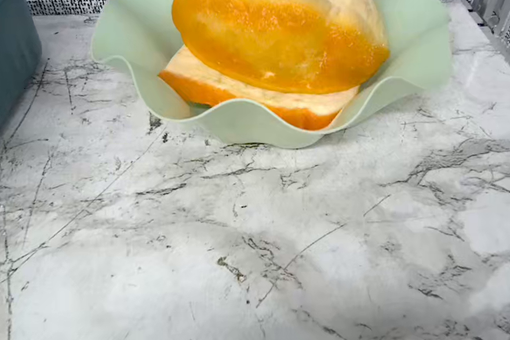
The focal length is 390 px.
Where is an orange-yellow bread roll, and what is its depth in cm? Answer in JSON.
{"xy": [277, 14], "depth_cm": 22.2}
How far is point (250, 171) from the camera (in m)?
0.246
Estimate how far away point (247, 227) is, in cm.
22.0
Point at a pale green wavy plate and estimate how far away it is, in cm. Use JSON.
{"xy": [138, 40], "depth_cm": 25.6}
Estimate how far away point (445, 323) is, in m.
0.184
